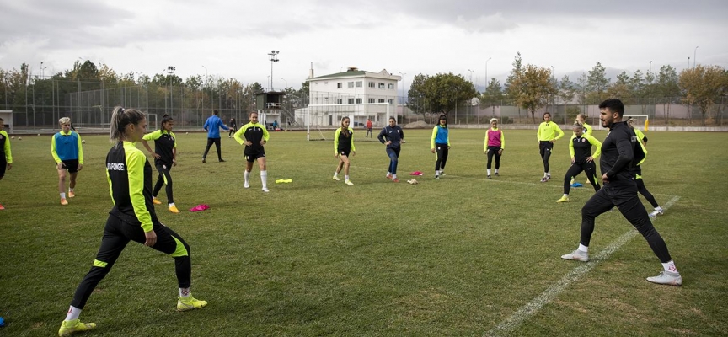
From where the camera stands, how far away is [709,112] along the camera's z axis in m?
60.0

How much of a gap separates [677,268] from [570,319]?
2562mm

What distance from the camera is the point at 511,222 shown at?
8.45 meters

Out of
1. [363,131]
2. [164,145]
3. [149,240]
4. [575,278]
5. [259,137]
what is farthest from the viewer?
[363,131]

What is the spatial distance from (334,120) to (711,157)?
128ft

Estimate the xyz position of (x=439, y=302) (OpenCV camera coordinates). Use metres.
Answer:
(0.76, 1.35, 4.78)

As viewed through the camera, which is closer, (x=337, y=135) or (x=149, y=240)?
(x=149, y=240)

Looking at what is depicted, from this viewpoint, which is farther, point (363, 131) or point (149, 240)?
point (363, 131)

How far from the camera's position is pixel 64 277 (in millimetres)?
5453

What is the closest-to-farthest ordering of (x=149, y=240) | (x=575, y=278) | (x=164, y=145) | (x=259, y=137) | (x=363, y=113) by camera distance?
(x=149, y=240)
(x=575, y=278)
(x=164, y=145)
(x=259, y=137)
(x=363, y=113)

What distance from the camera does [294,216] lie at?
9.01 metres

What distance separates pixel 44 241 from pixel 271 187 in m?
6.15

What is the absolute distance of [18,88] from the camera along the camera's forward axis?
1795 inches

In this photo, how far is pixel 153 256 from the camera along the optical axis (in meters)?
6.30

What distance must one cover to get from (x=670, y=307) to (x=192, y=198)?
935 cm

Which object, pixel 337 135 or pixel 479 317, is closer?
pixel 479 317

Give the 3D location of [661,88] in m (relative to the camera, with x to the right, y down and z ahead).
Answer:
(49.39, -13.20, 78.81)

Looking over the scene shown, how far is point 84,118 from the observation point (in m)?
50.6

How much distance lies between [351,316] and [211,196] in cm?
756

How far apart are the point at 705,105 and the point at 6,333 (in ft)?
243

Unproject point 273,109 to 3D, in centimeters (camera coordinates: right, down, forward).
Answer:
(-1254, -822, 6581)

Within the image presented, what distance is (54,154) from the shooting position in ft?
32.0

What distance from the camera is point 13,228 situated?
779cm
